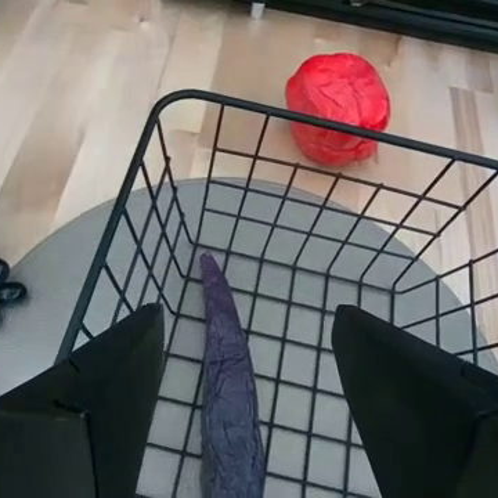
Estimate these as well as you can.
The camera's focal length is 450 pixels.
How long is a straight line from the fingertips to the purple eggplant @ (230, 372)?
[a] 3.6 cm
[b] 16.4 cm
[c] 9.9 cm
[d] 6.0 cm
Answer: [b] 16.4 cm
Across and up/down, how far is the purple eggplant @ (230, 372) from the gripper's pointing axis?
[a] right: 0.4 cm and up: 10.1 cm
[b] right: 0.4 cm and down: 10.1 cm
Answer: [b] right: 0.4 cm and down: 10.1 cm
